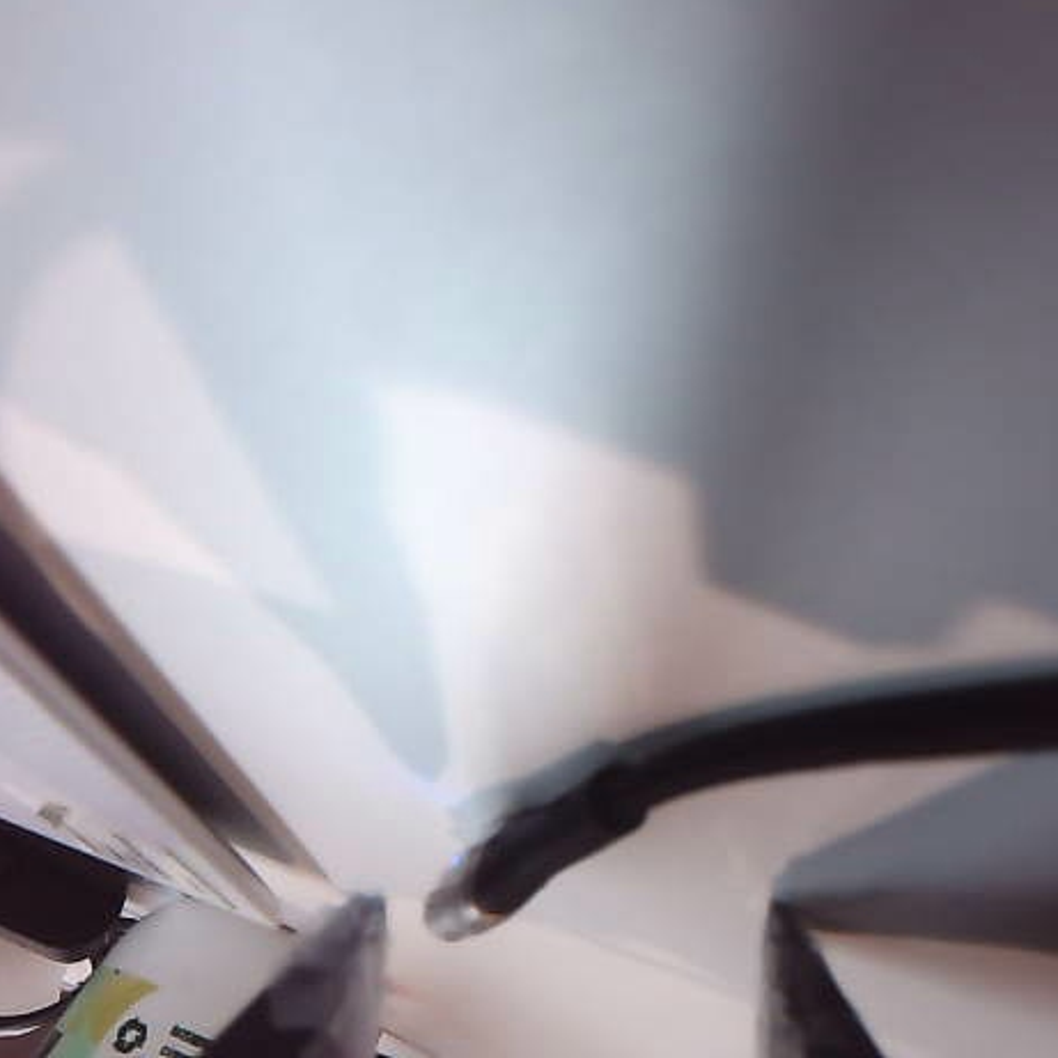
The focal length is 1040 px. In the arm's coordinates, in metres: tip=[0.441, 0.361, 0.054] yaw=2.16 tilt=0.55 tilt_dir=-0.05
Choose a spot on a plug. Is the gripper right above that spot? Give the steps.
Plug: at (464, 893)
Spot straight below the gripper: (574, 898)
Offset right in the picture: about -0.011 m
Offset up in the picture: about -0.004 m
Picture right, in the arm's axes = (cos(yaw), sin(yaw)) = (cos(2.16), sin(2.16)) = (-0.556, 0.831)
Picture up, in the arm's axes = (-sin(yaw), cos(yaw)) = (-0.831, -0.556)
Move = offset right * picture right + offset up * picture up = -0.011 * (-0.556, 0.831) + (-0.004) * (-0.831, -0.556) = (0.009, -0.007) m
Target = tip + move = (0.441, 0.361) + (0.009, -0.007) = (0.450, 0.354) m
Length of the move = sqrt(0.009^2 + (-0.007)^2) = 0.011 m
Lined up (within 0.02 m)? 0.011 < 0.02, so yes
